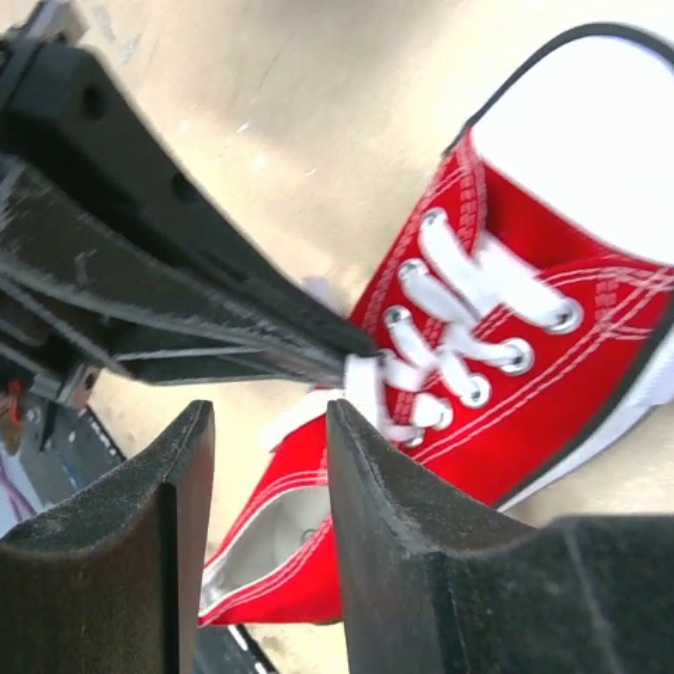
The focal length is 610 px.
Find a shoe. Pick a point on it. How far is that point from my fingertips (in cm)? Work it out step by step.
Where the fingertips would meet: at (268, 409), depth: about 15.0 cm
Shoe: at (555, 291), depth: about 15.4 cm
Ahead = object depth - fingertip depth = 15.4 - 15.0 = 0.4 cm
Right of the fingertips: about 7.3 cm
Down from the fingertips: about -2.9 cm
Distance = sqrt(ahead^2 + right^2 + down^2) = sqrt(0.4^2 + 7.3^2 + (-2.9)^2) = 7.9 cm
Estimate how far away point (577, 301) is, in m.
0.152
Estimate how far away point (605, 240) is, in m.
0.146
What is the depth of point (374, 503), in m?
0.084
